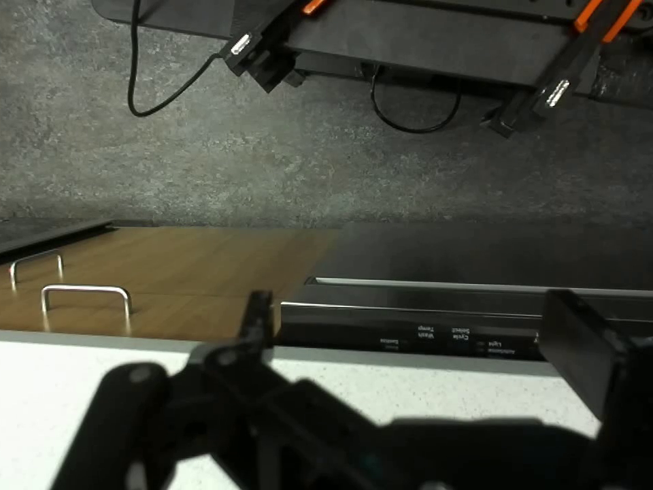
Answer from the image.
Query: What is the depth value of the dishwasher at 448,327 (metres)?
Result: 0.455 m
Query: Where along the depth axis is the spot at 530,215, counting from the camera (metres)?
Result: 1.234 m
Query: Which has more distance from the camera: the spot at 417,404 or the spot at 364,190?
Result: the spot at 364,190
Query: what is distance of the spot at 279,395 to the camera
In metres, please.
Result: 0.095 m
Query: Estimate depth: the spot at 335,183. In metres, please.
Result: 1.291 m
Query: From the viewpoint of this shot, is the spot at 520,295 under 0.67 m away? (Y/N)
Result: Y
